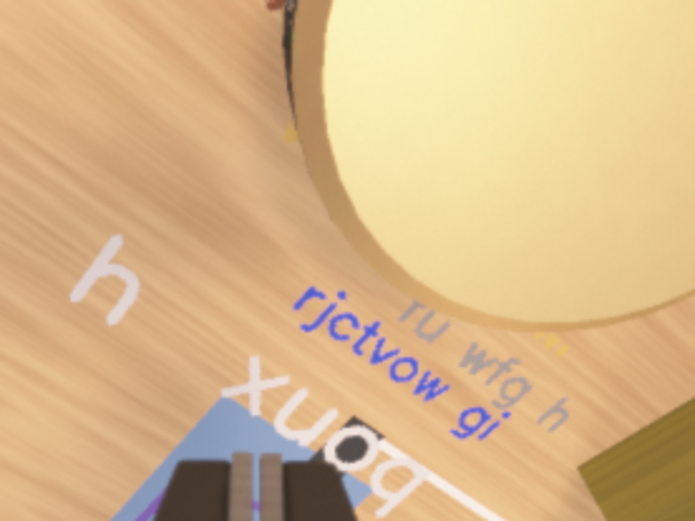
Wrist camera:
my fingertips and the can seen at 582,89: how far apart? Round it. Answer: Roughly 7 centimeters.
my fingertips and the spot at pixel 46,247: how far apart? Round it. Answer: Roughly 8 centimeters.
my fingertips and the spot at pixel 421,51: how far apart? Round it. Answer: Roughly 6 centimeters.
